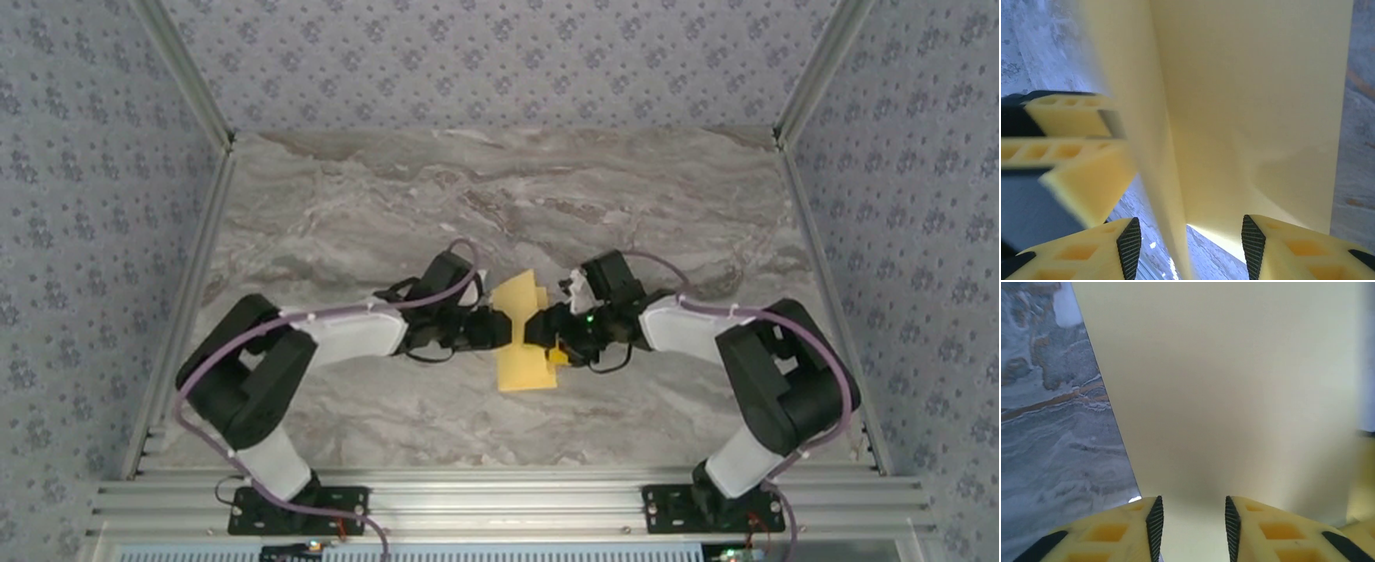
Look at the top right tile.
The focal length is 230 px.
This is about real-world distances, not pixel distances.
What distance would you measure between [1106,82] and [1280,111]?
16.1 cm

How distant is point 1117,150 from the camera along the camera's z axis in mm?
99

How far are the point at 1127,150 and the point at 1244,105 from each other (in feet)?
0.183

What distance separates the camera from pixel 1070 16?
0.702 feet

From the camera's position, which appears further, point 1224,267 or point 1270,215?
point 1224,267

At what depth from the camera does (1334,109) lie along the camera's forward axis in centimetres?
7.2

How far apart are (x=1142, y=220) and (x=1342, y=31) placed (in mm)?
242

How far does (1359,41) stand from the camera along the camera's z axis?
62mm

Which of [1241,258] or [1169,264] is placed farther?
[1169,264]

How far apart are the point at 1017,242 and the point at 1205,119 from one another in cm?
10.1

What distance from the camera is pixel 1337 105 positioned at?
71mm

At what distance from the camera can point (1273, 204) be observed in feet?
0.343

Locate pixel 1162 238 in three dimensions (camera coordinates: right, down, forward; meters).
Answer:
(-0.026, 0.095, 0.221)

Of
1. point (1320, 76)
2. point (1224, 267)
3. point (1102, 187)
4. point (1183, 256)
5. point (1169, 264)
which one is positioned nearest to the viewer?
point (1320, 76)

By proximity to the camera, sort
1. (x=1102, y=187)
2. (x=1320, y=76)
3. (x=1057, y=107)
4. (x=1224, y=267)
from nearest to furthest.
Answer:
(x=1320, y=76) → (x=1102, y=187) → (x=1057, y=107) → (x=1224, y=267)

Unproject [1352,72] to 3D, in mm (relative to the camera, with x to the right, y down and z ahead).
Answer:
(48, -20, 66)

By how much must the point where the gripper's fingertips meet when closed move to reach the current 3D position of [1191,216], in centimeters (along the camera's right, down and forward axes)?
(0.1, 2.0, 7.2)

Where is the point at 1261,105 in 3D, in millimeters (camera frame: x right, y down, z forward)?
(29, -14, 92)

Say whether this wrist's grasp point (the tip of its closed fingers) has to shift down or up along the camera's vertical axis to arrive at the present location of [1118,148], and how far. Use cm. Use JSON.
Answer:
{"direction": "up", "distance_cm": 3.2}

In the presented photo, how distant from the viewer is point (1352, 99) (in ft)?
0.223

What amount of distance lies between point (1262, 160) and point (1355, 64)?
5.0 cm

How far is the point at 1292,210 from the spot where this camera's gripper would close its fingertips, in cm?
4.4

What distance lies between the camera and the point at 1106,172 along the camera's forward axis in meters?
0.098

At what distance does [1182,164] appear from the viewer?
151 millimetres

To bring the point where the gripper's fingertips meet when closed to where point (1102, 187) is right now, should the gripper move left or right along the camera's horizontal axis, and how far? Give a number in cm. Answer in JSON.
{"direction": "left", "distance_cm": 3.8}

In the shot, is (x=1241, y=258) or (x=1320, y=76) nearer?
(x=1320, y=76)

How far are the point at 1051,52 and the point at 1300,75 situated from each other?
1.118ft
